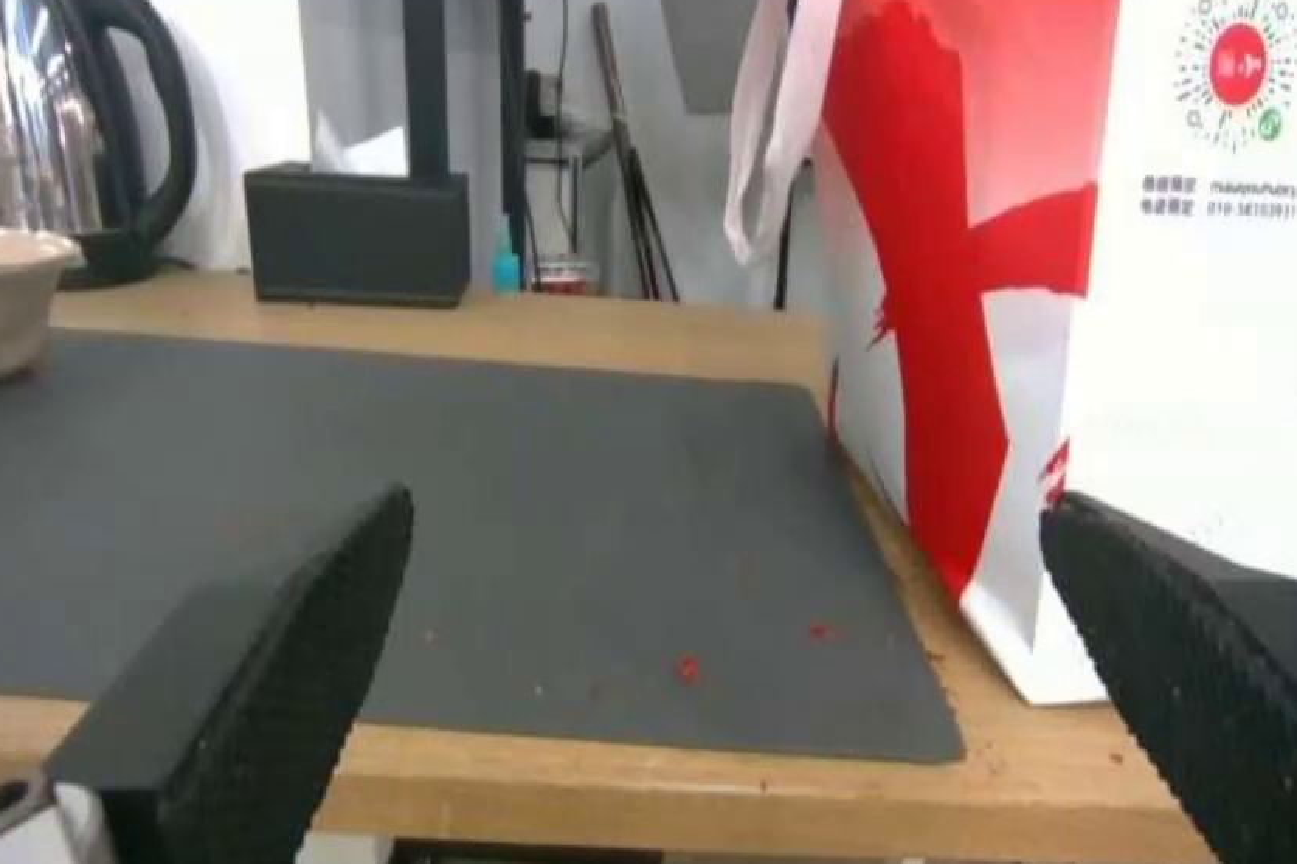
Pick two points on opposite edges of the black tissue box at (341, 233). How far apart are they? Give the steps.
True span ≈ 21.3 cm
Edge pixels: (248, 230), (468, 238)
Apparent span = √((468 - 248)² + (238 - 230)²) = 220 px
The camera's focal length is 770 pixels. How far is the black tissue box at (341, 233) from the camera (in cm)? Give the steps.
Distance = focal length · true span / apparent span = 770 · 21.3 / 220 = 74.5 cm
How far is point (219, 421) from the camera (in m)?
0.501
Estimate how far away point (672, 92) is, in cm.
281.2
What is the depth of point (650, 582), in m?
0.379
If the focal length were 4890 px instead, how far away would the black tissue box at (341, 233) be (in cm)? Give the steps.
Distance = focal length · true span / apparent span = 4890 · 21.3 / 220 = 473.4 cm
